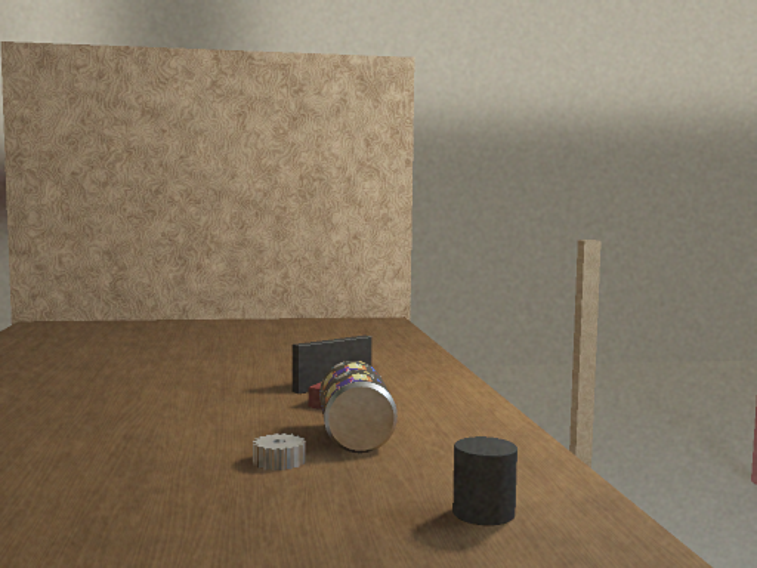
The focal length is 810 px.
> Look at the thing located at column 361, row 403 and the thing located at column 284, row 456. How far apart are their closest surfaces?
around 0.026 m
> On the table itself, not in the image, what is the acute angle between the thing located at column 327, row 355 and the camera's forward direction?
around 51°
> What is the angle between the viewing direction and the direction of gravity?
around 84°
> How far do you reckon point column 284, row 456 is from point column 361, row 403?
around 0.094 m
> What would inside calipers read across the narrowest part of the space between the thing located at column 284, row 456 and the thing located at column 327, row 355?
around 0.241 m
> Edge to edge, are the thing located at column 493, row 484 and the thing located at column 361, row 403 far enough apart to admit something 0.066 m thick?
yes
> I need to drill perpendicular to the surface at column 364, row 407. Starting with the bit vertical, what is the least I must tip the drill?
around 90°
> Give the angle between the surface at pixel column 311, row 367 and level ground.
around 90°
